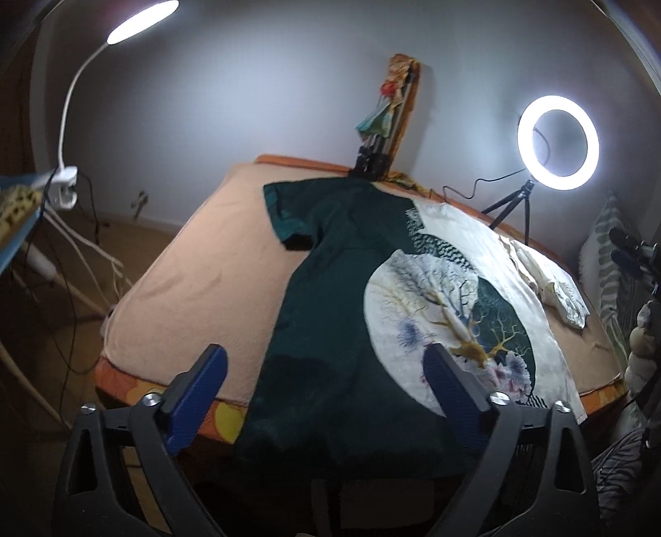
From where the picture was taken, the spot at pixel <368, 91> is about 18.7 in away.
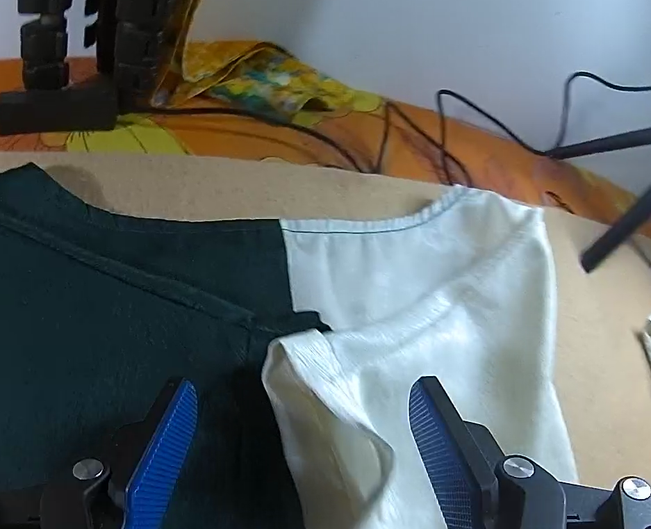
From where the picture was taken, the spot at pixel <629, 85> is about 11.2 in away.
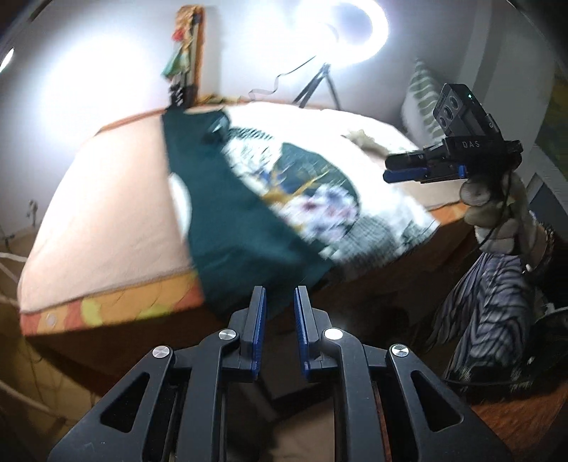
From where the picture was taken, the spot at pixel <169, 229> is about 8.6 in away.
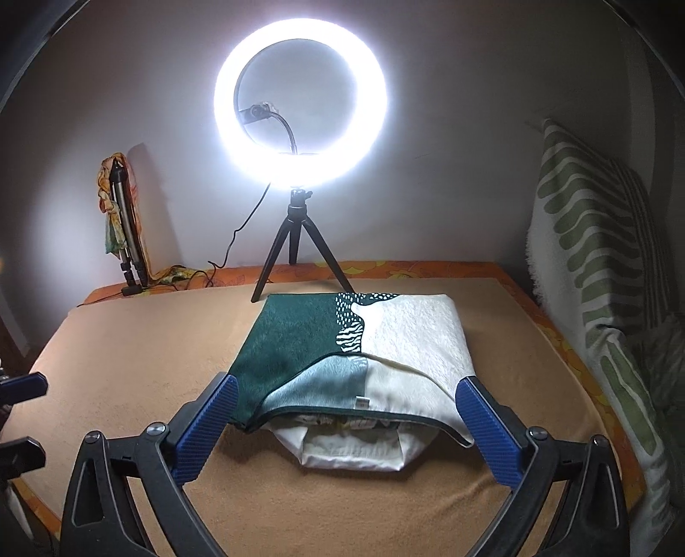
From where the picture was taken, the spot at pixel <245, 210> is about 20.4 in away.
